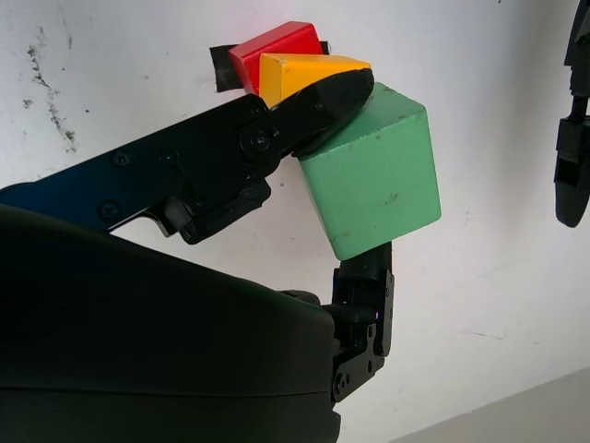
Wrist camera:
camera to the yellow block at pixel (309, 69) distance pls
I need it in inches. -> 6.8
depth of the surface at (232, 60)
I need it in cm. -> 24.1
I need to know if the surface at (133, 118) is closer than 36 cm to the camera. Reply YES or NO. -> YES
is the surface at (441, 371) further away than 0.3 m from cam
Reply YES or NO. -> YES
